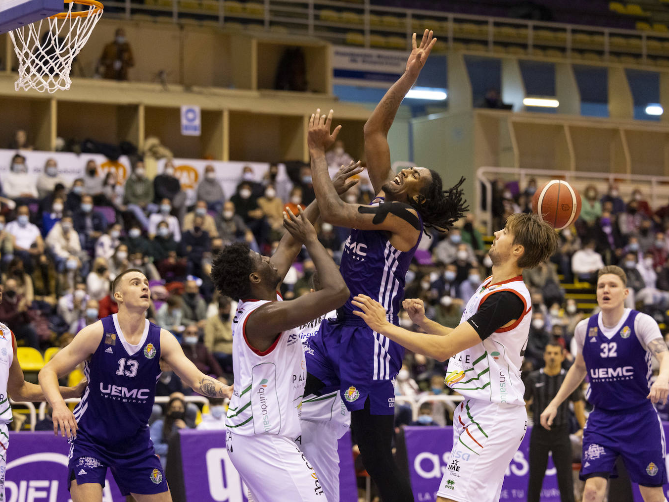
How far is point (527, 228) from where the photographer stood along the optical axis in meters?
4.98

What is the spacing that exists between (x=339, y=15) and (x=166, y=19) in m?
4.50

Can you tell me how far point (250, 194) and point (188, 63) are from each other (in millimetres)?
4983

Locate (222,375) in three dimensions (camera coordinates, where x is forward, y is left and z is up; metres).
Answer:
(12.30, 1.52, -1.69)

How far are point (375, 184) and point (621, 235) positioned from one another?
47.3ft

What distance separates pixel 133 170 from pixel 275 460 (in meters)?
11.9

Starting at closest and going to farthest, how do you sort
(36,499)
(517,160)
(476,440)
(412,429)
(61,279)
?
(476,440)
(36,499)
(412,429)
(61,279)
(517,160)

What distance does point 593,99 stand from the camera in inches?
954

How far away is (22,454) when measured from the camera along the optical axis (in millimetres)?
8059

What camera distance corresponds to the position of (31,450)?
8.10m

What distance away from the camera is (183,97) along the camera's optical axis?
1850 cm

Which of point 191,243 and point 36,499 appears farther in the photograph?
point 191,243

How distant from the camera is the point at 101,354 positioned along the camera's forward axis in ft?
18.6

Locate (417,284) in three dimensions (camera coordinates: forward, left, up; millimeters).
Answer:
(15025, -1381, -556)

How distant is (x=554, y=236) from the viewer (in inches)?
200

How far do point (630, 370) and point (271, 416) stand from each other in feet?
11.2

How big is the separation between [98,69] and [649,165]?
14956 millimetres

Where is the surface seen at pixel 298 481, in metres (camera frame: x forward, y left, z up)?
(4.65, 0.18, -1.19)

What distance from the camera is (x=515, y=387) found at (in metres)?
4.96

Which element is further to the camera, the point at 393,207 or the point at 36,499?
the point at 36,499

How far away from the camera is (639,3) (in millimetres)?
25963

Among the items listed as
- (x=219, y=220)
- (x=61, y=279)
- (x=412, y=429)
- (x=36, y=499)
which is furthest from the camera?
(x=219, y=220)

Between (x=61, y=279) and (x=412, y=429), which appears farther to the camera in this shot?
(x=61, y=279)
